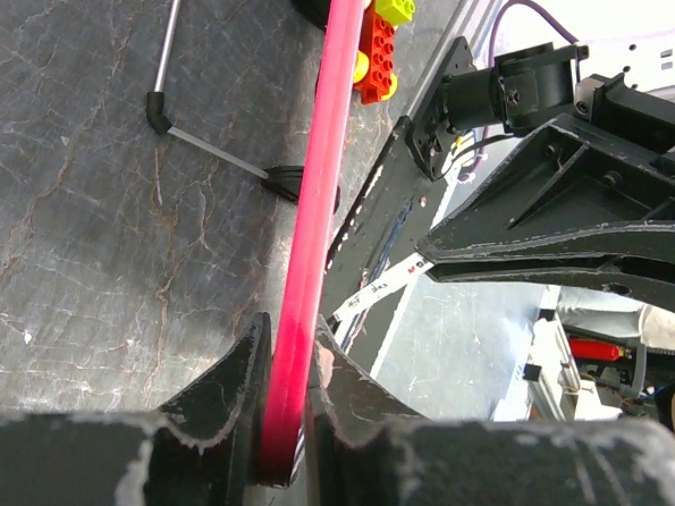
Tell me which of the spot at pixel 460,380 and the spot at pixel 520,344 is more distant from the lens.
Answer: From the camera's viewpoint, the farther of the spot at pixel 460,380 and the spot at pixel 520,344 is the spot at pixel 520,344.
How far off is the spot at pixel 9,119 from whoever took this picture? Give it in inches.
Answer: The spot at pixel 9,119 has a depth from the camera of 9.1 inches.
Find the depth of the spot at pixel 175,194. Give it in inches.
Answer: In camera coordinates, the spot at pixel 175,194 has a depth of 12.1 inches.
When you look at this picture and think about how far things are from the camera, which would you say is nearer, the spot at pixel 497,219 or the spot at pixel 286,498?
Answer: When the spot at pixel 497,219 and the spot at pixel 286,498 are compared by distance to the camera, the closer is the spot at pixel 497,219.
For this image, determine the depth of the spot at pixel 627,195. Give it in inches.
Answer: The range from the camera to the spot at pixel 627,195 is 8.2 inches.
Could you tell me how far apart the spot at pixel 627,195 and the spot at pixel 520,344 really are? Give it in inches.
Answer: The real-world distance between the spot at pixel 627,195 and the spot at pixel 520,344 is approximately 25.7 inches.
